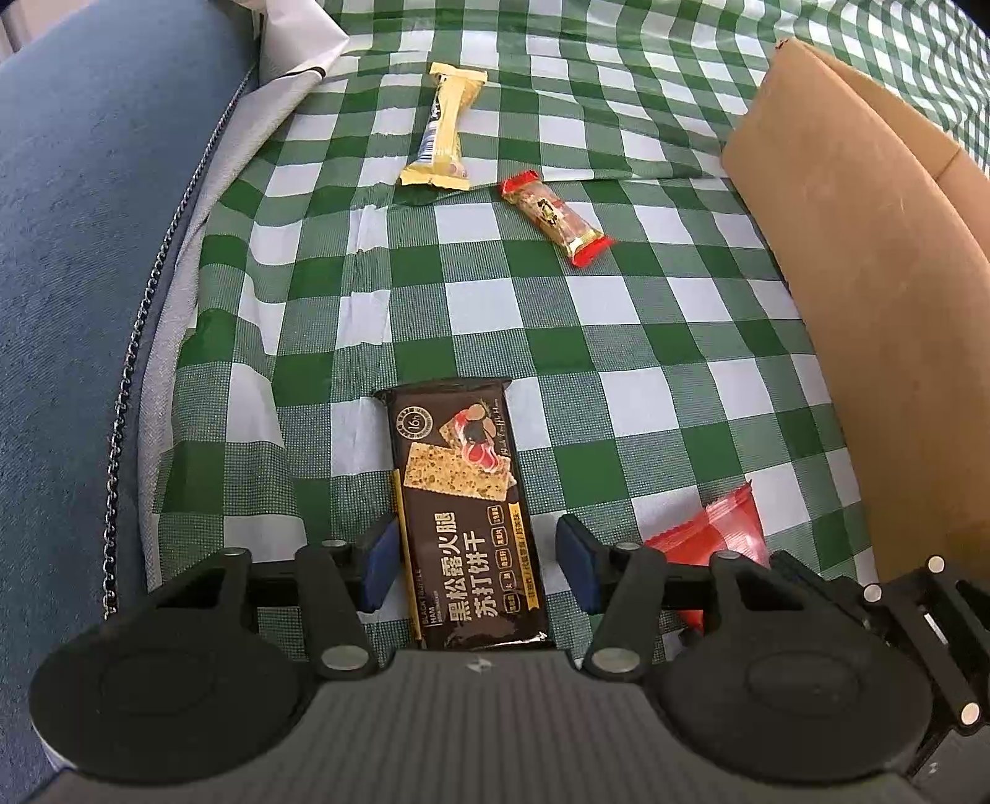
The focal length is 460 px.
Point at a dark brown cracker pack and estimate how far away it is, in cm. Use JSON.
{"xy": [469, 525], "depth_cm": 15.1}
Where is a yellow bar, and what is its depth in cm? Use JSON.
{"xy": [443, 127], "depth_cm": 22.5}
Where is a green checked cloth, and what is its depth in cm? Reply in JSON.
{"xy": [619, 372], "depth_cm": 20.0}
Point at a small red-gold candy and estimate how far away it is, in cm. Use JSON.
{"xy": [554, 216], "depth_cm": 22.2}
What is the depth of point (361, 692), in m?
0.050
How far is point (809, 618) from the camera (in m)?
0.056
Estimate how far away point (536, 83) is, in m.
0.303
